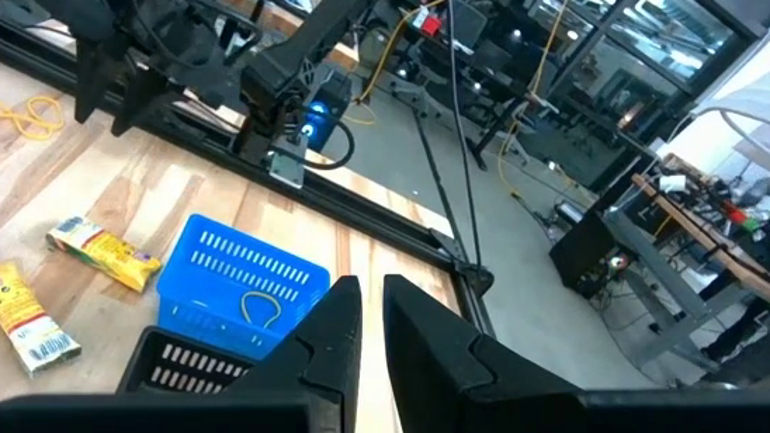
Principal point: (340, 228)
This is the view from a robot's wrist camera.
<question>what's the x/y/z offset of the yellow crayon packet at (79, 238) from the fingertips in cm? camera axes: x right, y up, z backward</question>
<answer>(-23.9, 0.4, -29.2)</answer>
